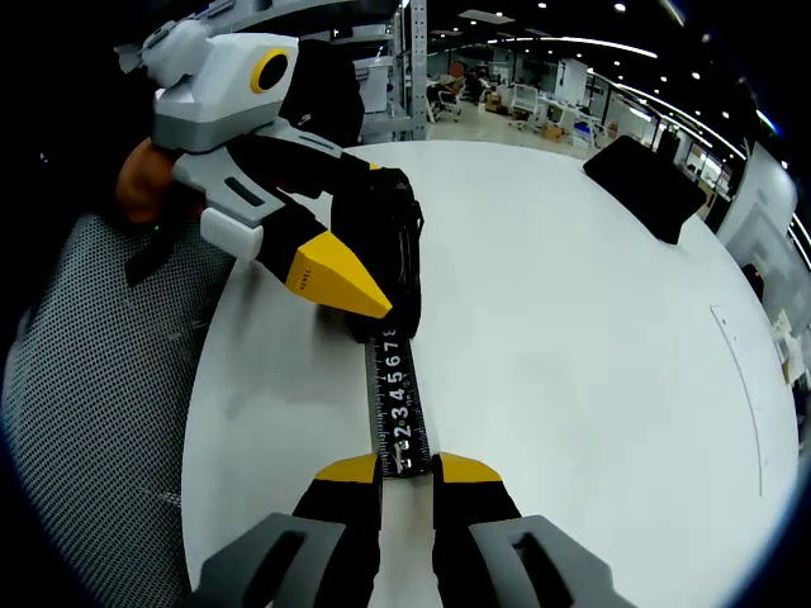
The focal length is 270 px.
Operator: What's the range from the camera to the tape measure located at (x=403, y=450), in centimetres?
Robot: About 10.9 cm
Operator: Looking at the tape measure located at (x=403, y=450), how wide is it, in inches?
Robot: About 1.0 in
